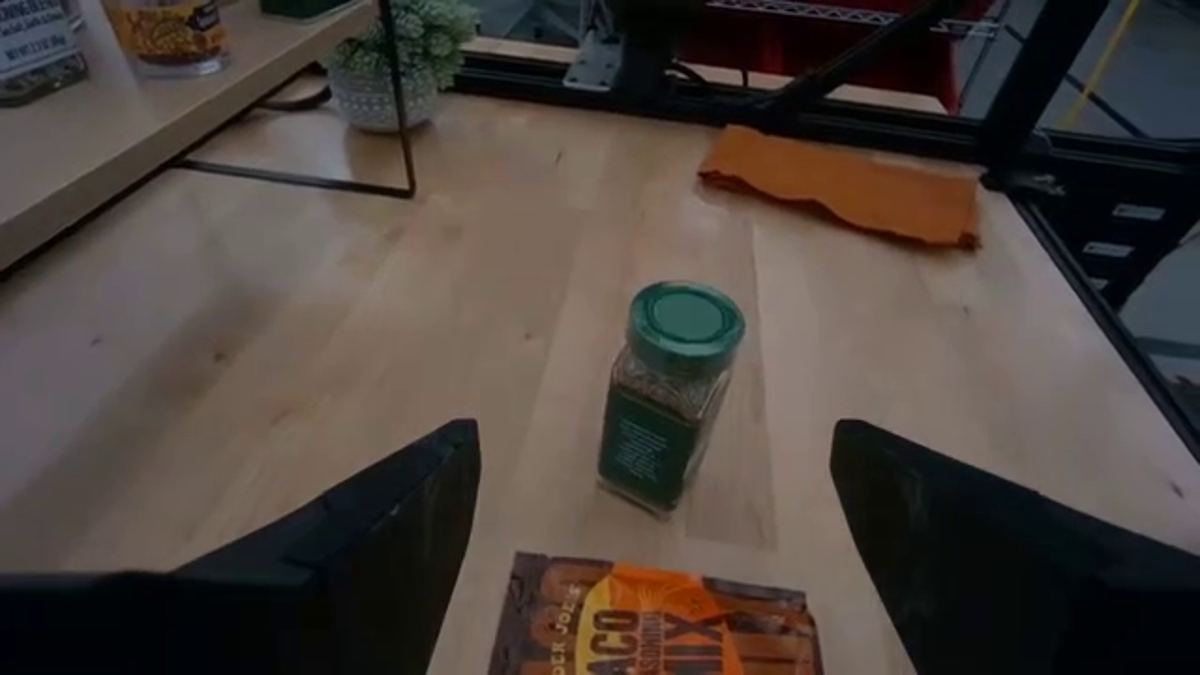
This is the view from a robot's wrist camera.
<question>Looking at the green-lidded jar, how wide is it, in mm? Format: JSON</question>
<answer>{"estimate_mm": 44}</answer>
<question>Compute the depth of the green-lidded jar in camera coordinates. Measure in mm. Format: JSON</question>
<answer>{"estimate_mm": 238}</answer>
